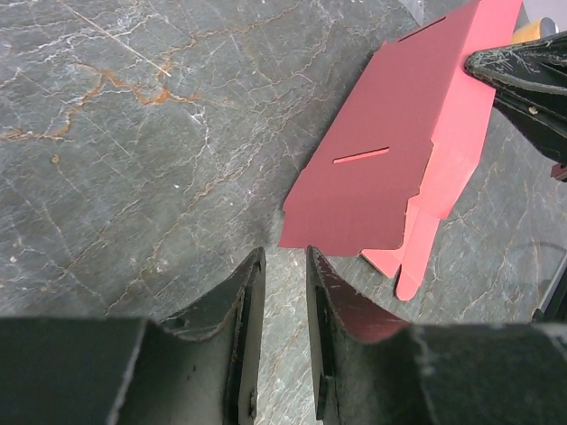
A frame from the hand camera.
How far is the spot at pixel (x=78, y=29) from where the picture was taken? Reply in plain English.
The camera is 0.157 metres from the spot at pixel (x=78, y=29).
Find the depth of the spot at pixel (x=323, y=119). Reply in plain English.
Approximately 0.235 metres.
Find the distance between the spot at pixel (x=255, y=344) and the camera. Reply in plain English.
It's about 0.106 metres away.
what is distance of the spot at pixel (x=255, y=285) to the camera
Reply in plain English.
0.106 metres.
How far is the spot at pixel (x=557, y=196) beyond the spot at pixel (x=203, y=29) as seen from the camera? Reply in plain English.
Something like 0.271 metres.
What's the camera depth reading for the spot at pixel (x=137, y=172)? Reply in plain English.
0.160 metres, roughly.
